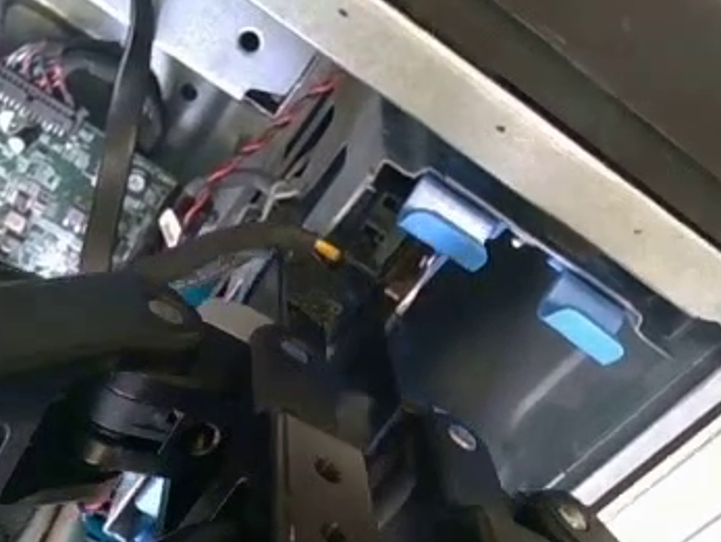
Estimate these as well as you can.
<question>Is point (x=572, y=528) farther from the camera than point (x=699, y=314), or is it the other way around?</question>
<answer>Point (x=699, y=314).</answer>
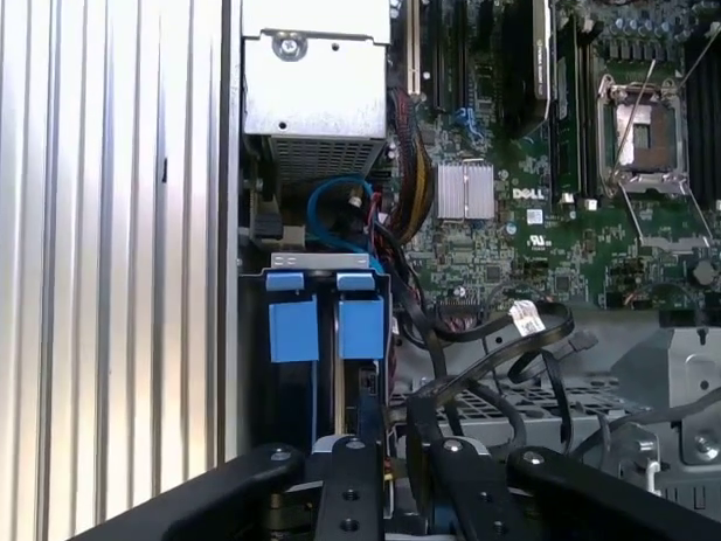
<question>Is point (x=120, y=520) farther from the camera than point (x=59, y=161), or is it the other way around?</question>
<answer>Point (x=59, y=161).</answer>
